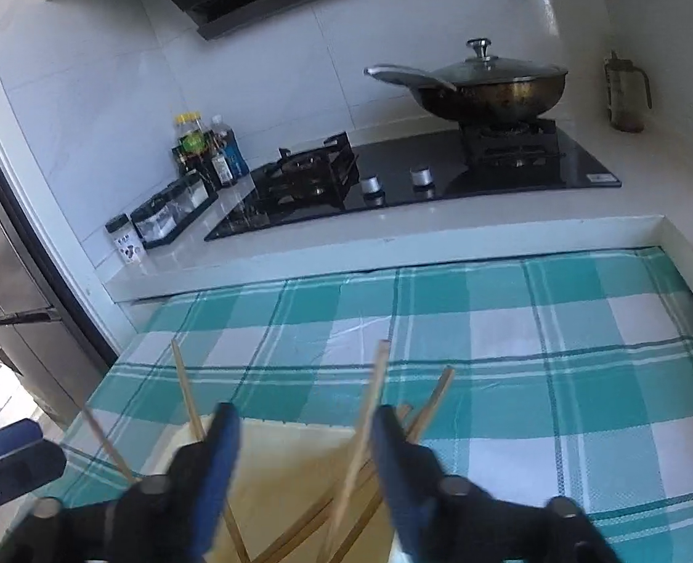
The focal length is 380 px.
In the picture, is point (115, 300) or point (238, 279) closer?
point (238, 279)

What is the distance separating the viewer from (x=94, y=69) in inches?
26.92

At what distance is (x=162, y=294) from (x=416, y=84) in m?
0.593

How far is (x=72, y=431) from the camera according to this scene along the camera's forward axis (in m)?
0.429

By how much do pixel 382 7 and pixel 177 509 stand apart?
1.051 meters

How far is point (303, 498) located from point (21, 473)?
17.2 centimetres

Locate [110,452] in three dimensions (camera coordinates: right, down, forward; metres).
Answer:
(-0.293, 0.212, 0.371)

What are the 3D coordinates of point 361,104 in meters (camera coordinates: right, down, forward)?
(0.052, -0.484, 0.957)

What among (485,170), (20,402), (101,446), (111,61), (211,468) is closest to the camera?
(211,468)

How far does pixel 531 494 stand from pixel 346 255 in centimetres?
39.6

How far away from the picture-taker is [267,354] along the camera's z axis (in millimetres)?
468

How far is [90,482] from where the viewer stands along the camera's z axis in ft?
1.115

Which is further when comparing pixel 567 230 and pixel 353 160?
pixel 353 160

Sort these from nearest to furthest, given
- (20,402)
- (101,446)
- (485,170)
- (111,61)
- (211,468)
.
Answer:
(211,468) < (101,446) < (485,170) < (111,61) < (20,402)

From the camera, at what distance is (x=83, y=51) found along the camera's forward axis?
0.642 m

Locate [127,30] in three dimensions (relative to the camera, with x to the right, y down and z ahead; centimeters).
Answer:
(-59.1, -74.5, 77.4)

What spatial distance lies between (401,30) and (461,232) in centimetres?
66.4

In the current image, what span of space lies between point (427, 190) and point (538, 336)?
0.313m

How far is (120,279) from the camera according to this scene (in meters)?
0.704

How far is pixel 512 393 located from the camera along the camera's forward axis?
0.324m

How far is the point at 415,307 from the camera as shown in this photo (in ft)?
1.521

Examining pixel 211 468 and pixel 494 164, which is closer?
pixel 211 468

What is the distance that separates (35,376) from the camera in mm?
1120
